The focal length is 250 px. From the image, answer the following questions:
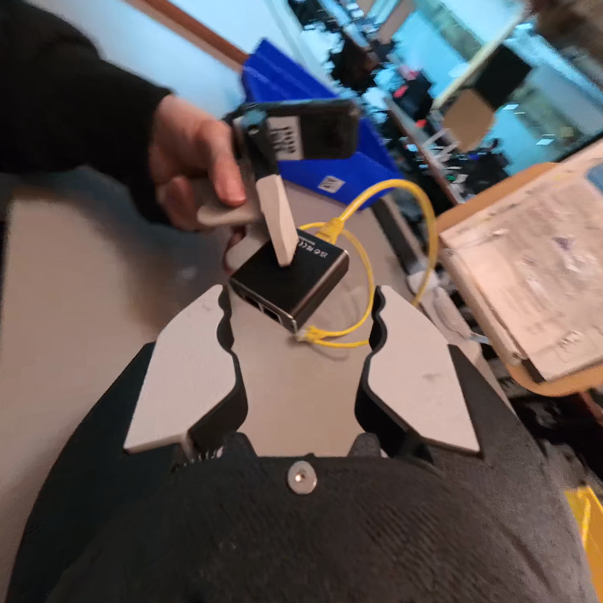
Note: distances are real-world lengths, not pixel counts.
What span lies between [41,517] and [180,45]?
65.7 centimetres

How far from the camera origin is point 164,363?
0.08m

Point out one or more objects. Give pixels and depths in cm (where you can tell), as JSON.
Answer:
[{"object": "pale grey table", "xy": [81, 293], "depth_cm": 18.7}, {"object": "blue bin", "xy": [293, 98]}, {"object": "clipboard stand", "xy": [522, 277], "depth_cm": 41.6}]

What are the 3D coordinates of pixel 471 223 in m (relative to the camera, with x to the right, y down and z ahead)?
(0.304, -0.140, 0.453)

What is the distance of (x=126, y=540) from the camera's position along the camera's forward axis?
42 mm

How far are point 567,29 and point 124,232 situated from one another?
8.24 metres

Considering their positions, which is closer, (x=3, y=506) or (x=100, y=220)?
(x=3, y=506)

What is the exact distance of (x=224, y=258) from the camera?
211mm

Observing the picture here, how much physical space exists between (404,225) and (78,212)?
70.8 centimetres

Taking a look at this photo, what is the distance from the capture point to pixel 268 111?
0.22 meters

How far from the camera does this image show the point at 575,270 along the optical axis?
1.291ft

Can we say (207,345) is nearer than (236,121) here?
Yes

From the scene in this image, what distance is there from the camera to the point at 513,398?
5.484ft

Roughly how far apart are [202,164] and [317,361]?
220mm

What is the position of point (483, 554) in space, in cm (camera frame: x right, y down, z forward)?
(2.9, 4.1, 4.1)

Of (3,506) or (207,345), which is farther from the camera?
(3,506)

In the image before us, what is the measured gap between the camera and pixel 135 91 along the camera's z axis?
176 millimetres

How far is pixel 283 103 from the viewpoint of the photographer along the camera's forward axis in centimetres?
22.0
